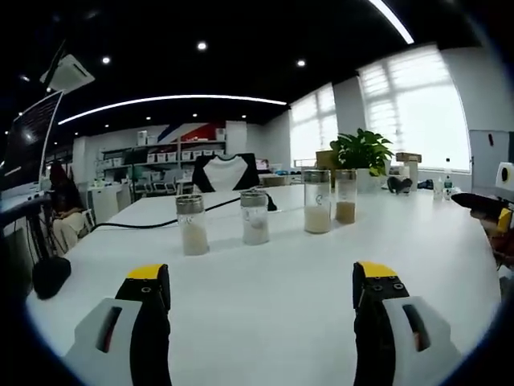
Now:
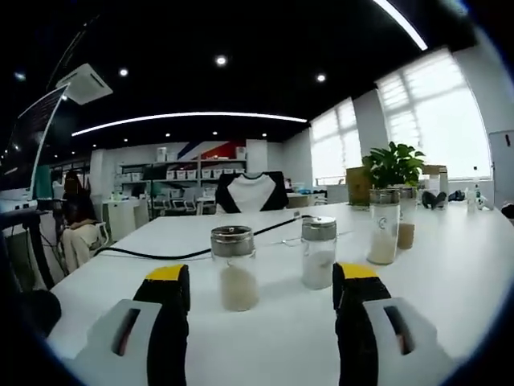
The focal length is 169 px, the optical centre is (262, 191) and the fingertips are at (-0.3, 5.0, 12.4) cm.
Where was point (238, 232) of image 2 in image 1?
[195, 197]
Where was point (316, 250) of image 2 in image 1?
[254, 216]
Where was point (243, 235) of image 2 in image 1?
[198, 199]
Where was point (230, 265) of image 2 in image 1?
[190, 223]
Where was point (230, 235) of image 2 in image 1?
[189, 199]
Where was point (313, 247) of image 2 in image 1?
[252, 214]
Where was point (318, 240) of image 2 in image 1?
[253, 207]
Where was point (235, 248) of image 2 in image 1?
[192, 207]
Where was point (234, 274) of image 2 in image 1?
[191, 229]
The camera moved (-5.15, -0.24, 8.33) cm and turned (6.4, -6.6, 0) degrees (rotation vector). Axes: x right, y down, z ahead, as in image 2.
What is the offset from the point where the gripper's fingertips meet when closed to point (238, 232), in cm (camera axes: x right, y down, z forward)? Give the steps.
Match in image 1: (195, 197)
Lens distortion: too large to triangulate
Depth ≈ 16.0 cm
Right of the camera ≈ -2.4 cm
Down from the camera ≈ 4.0 cm
Offset = (right, down, depth) - fingertips = (-2.4, 4.0, 16.0) - (-0.3, 5.0, 12.4) = (-2.1, -1.0, 3.6) cm
If I closed now, would that point be between the fingertips? no
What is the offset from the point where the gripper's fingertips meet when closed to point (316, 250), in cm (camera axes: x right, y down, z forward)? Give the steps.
Match in image 1: (254, 216)
Lens distortion: too large to triangulate
Depth ≈ 18.2 cm
Right of the camera ≈ 6.4 cm
Down from the camera ≈ 6.9 cm
Offset = (right, down, depth) - fingertips = (6.4, 6.9, 18.2) - (-0.3, 5.0, 12.4) = (6.7, 1.9, 5.8) cm
If I closed now, would that point be between the fingertips? no
